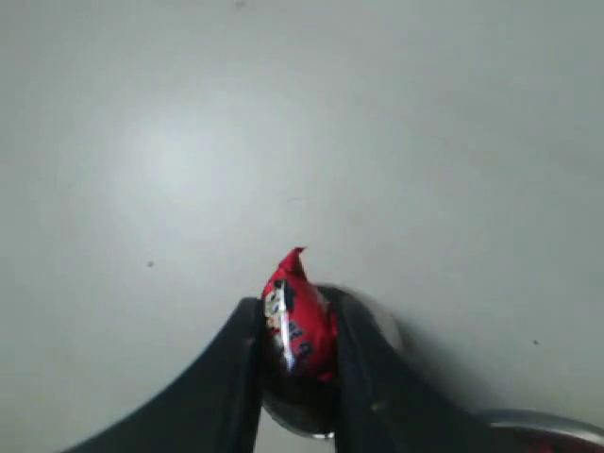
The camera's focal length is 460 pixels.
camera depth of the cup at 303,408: 0.10 m
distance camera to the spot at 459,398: 0.26 m
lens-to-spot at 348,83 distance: 0.33 m
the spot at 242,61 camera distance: 0.37 m
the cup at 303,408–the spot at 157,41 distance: 0.37 m
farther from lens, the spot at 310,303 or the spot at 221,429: the spot at 310,303
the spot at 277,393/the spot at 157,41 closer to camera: the spot at 277,393
